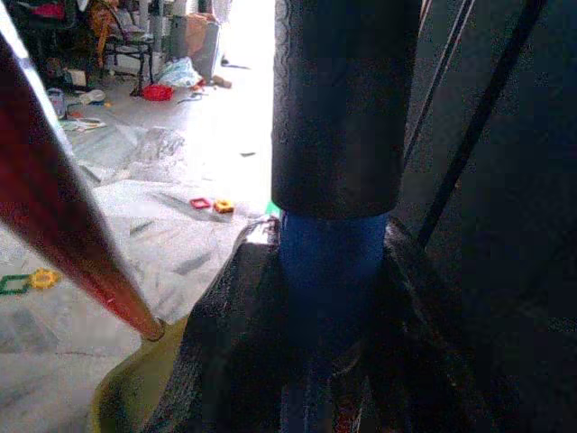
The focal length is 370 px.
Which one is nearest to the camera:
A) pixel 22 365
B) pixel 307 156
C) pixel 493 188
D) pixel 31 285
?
pixel 307 156

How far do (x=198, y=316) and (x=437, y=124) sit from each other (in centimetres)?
38.8

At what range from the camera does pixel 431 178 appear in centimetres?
42.5

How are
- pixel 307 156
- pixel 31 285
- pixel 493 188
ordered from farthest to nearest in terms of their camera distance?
pixel 31 285
pixel 493 188
pixel 307 156

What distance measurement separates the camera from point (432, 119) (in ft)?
1.281

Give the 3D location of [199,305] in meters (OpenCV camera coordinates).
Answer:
(-0.016, 0.017, 0.067)

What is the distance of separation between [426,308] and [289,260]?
2.5 centimetres

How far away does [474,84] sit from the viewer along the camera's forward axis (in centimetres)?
36.7

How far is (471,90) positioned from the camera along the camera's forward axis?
14.59 inches

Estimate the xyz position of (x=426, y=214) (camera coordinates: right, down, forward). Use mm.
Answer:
(168, 1, 447)

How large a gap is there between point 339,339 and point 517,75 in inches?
15.23

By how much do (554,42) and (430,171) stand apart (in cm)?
15.9

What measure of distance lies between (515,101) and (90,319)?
107.7 centimetres

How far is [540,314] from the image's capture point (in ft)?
1.362

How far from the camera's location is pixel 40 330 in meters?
0.948

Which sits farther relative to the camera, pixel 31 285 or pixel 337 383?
pixel 31 285

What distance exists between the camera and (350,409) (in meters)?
0.085

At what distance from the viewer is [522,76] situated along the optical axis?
353 millimetres

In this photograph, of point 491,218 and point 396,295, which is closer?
point 396,295

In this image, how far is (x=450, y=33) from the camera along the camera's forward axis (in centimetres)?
34.6

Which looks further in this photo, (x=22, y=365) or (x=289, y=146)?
(x=22, y=365)

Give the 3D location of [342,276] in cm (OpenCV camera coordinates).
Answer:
(0.9, 1.1, 6.4)
